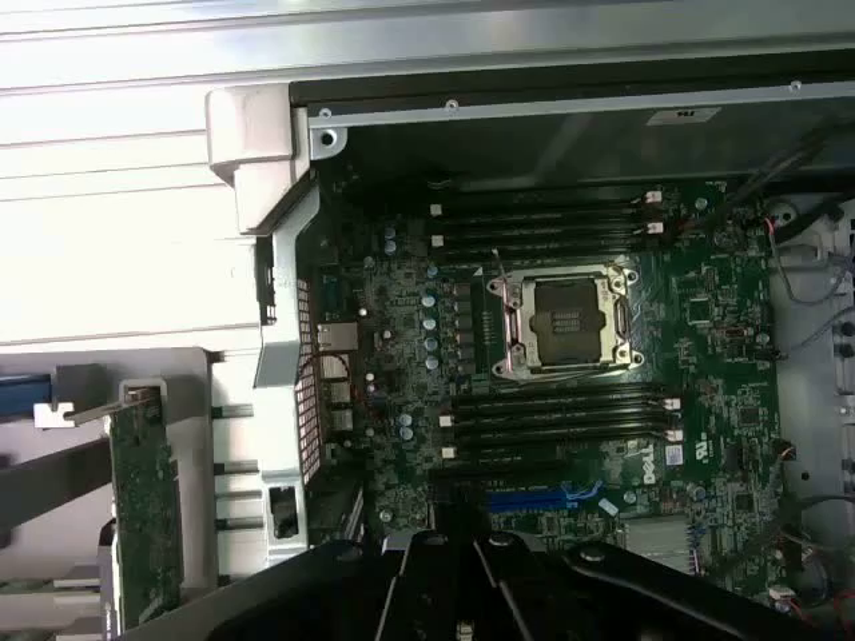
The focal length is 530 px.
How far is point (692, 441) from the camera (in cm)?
35.5
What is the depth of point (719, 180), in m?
0.359
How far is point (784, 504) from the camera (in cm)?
35.7
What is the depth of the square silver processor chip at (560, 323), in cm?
35.8
